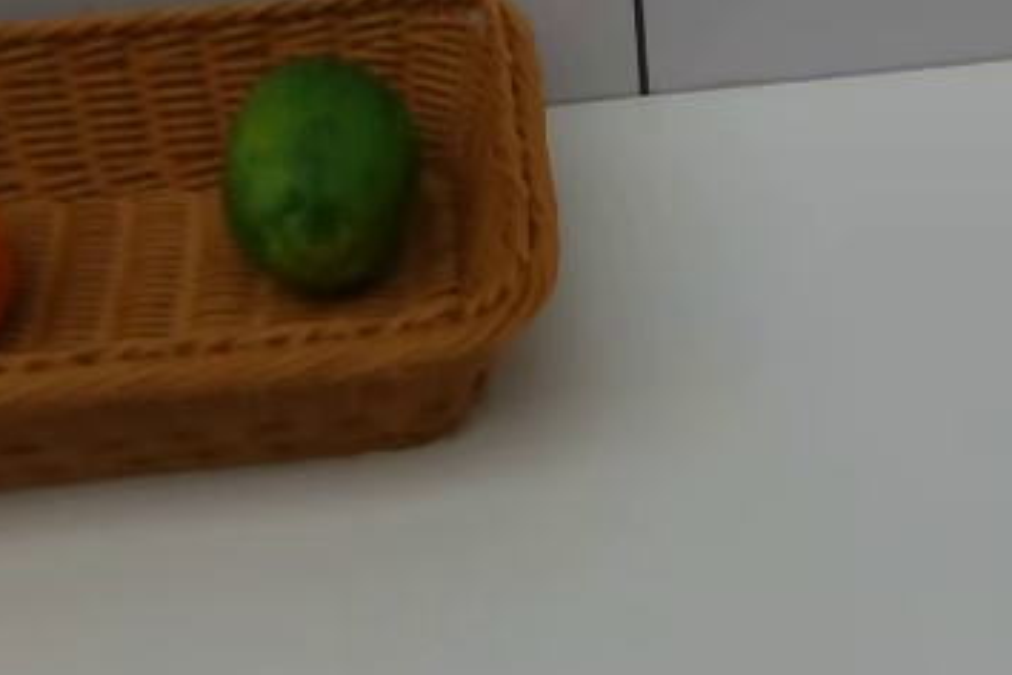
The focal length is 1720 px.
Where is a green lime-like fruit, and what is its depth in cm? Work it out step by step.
Location: (318, 187)
Endpoints: (284, 282), (356, 68)
Apparent size = sqrt((356 - 284)**2 + (282 - 68)**2) = 226 px
Physical size ~ 6.6 cm
Distance = focal length * physical size / apparent size = 1720 * 6.6 / 226 = 50.2 cm
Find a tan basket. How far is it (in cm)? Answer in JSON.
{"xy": [147, 353], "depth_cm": 44.7}
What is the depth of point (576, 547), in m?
0.474
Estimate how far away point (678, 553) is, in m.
0.470
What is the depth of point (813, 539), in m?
0.469
